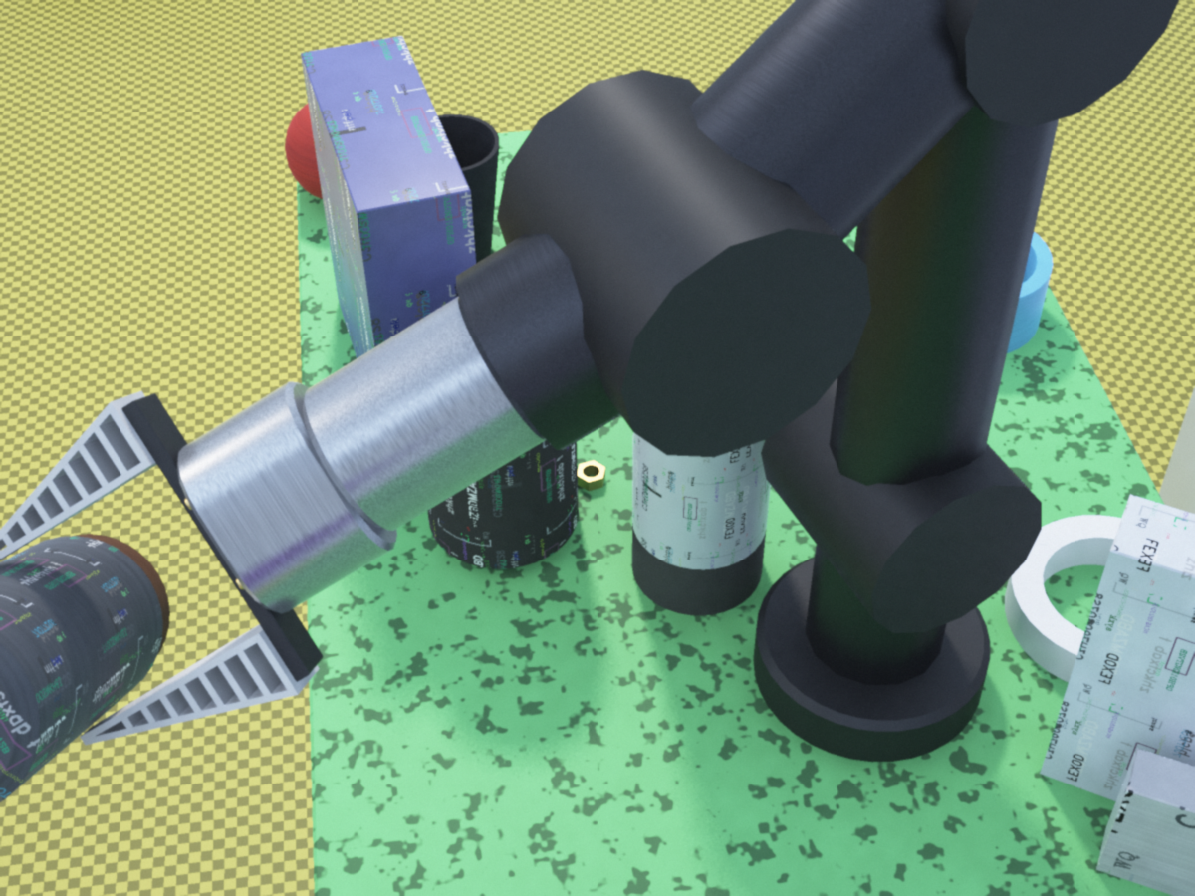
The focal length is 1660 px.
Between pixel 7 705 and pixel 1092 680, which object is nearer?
pixel 7 705

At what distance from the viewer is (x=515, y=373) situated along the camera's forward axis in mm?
561

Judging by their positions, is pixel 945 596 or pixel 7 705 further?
pixel 945 596

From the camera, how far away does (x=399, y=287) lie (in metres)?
0.93

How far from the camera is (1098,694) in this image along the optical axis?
80.6 centimetres

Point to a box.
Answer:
(385, 188)

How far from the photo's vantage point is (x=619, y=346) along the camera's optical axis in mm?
537

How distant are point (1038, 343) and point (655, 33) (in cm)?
175.3

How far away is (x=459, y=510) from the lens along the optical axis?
933 mm

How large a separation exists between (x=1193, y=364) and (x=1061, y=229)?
30.9cm

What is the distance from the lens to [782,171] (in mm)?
556

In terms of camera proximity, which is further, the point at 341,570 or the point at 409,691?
the point at 409,691

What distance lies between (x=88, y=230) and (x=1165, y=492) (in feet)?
4.96

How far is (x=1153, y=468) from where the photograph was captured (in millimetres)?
2020

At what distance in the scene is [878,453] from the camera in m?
0.75

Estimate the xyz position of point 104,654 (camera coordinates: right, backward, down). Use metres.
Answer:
(-0.183, -0.615, 0.076)

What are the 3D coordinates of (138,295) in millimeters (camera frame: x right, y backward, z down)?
(-625, -2267, -208)

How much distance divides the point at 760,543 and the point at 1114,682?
0.699 feet
